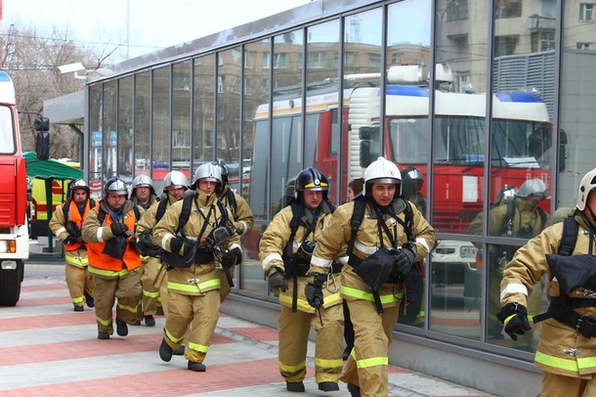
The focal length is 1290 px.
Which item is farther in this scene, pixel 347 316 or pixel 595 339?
pixel 347 316

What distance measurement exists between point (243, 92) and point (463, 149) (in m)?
5.93

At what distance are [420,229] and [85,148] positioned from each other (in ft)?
52.7

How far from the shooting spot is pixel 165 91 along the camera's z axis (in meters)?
19.8

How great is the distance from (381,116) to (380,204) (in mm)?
3697

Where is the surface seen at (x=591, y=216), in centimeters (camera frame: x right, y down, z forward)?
(163, 10, 719)

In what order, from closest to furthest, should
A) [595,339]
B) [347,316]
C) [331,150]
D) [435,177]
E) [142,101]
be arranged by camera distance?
1. [595,339]
2. [347,316]
3. [435,177]
4. [331,150]
5. [142,101]

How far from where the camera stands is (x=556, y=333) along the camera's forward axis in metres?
7.11

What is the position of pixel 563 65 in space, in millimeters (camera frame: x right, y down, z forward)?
(2060, -1034, 10088)

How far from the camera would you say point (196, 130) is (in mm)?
18545

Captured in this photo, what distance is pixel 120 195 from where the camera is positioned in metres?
14.8

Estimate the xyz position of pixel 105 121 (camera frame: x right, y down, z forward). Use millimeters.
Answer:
(-3445, -1367, 23225)

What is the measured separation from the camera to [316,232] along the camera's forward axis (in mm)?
10693

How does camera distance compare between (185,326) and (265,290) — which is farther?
(265,290)

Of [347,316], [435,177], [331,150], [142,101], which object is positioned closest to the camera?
[347,316]

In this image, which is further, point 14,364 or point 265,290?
point 265,290

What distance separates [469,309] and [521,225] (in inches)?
45.4

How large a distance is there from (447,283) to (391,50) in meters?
2.52

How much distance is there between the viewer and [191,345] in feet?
39.2

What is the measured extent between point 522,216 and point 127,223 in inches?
227

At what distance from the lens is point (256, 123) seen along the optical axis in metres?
16.5

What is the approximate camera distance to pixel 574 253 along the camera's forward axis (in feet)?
23.3

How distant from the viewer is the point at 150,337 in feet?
48.7
